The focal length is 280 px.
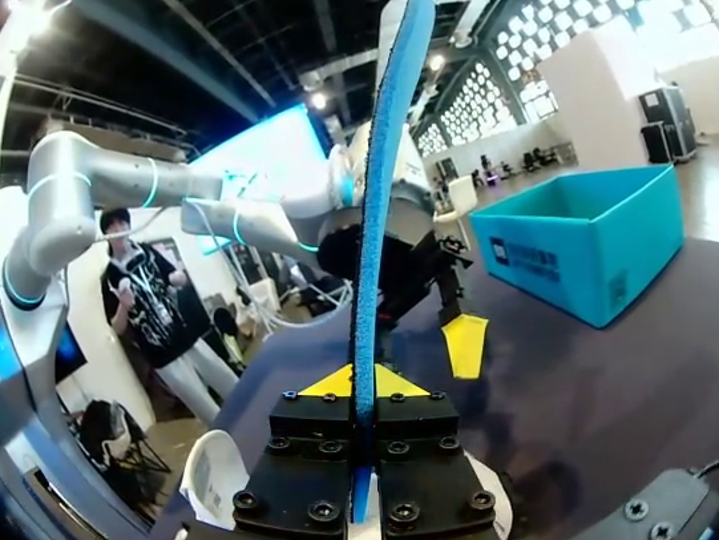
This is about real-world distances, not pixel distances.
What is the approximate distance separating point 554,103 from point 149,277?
24.177ft

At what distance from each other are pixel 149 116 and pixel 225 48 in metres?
1.785

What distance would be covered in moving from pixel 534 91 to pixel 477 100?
1850 mm

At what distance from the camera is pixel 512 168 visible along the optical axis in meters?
6.043

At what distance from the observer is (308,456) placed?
0.064m

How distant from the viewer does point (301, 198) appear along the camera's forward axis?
1.171 feet

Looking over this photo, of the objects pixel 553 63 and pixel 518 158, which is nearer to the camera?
pixel 553 63

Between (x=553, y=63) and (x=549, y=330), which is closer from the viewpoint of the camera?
(x=549, y=330)

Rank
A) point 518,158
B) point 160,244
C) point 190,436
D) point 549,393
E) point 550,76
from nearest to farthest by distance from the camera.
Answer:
point 549,393 < point 190,436 < point 160,244 < point 550,76 < point 518,158

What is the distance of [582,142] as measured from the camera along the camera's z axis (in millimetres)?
3897

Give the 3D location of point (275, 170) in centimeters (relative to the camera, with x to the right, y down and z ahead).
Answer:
(-52.4, -61.3, 161.3)

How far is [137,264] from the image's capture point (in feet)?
4.150

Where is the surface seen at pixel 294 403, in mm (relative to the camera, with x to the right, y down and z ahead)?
(-21, 43, 81)

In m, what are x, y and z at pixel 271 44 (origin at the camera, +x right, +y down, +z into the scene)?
(-1.667, -4.166, 3.762)

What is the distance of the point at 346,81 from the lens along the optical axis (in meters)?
5.656

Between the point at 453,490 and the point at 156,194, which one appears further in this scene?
the point at 156,194

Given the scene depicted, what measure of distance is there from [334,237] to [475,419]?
234 mm

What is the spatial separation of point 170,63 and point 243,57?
1677 millimetres

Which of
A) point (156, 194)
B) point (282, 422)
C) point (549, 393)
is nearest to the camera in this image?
point (282, 422)

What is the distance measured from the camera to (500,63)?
200.12 inches

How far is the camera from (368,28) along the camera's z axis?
416.7 cm

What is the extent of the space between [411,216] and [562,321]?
267 millimetres

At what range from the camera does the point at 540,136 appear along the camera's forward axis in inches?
204.94
